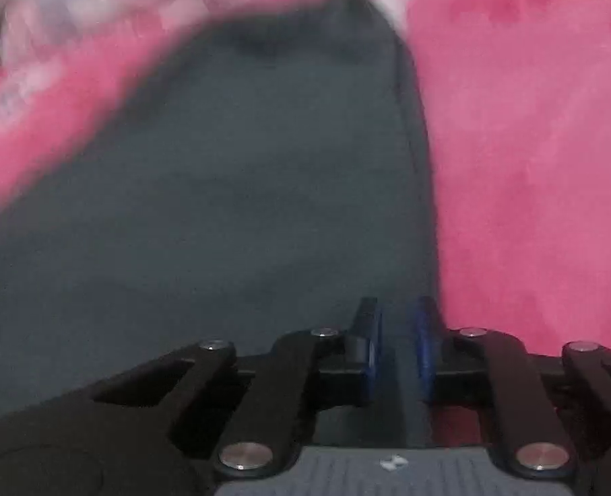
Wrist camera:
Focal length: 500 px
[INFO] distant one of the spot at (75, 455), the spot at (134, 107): The spot at (134, 107).
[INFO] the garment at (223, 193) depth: 26 centimeters.
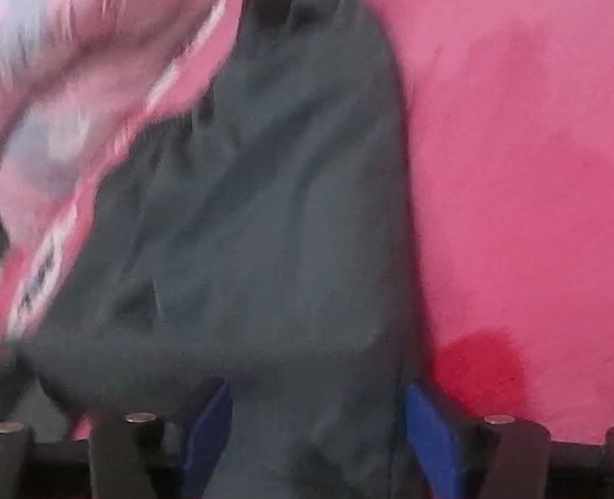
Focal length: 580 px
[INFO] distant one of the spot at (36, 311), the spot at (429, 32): The spot at (36, 311).
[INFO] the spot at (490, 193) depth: 19 centimeters.
